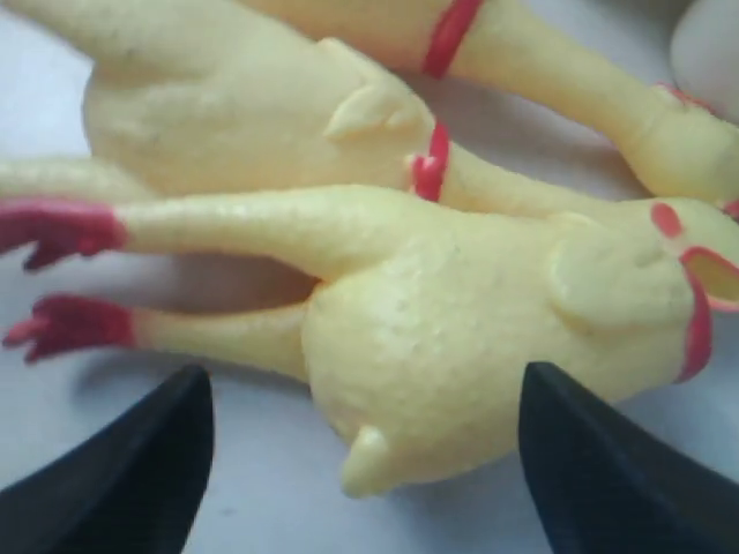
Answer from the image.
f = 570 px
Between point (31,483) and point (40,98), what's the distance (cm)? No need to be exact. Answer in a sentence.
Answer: The distance separating point (31,483) and point (40,98) is roughly 23cm.
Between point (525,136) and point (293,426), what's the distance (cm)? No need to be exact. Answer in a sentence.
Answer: The distance separating point (525,136) and point (293,426) is roughly 17cm.
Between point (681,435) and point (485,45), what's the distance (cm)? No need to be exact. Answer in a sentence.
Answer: The distance separating point (681,435) and point (485,45) is roughly 17cm.
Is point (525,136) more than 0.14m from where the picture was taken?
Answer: Yep.
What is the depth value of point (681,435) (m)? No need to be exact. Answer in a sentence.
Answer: Relative to the camera, point (681,435) sits at a depth of 0.22m.
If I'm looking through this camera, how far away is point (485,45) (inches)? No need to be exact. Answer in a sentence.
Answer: Point (485,45) sits 9in from the camera.
